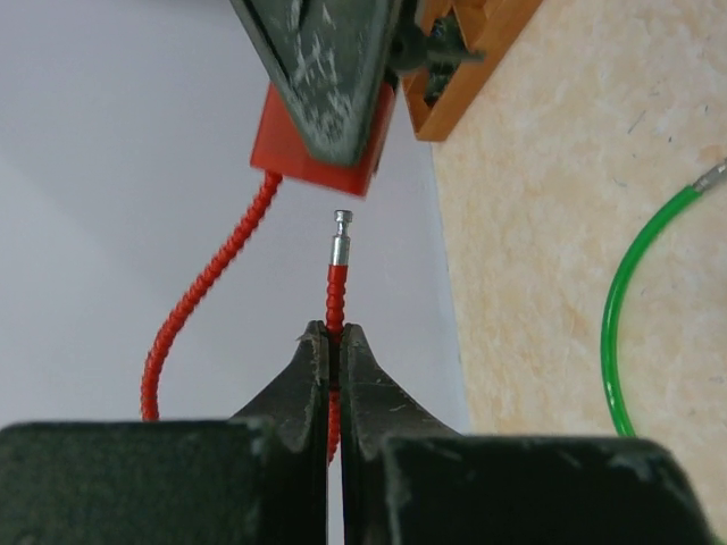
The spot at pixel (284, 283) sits 727 mm from the camera.
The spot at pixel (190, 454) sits 32 mm from the camera.
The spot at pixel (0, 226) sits 627 mm from the camera.
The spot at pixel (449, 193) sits 765 mm from the camera.
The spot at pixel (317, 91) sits 117 mm from the camera.
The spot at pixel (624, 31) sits 457 mm from the camera.
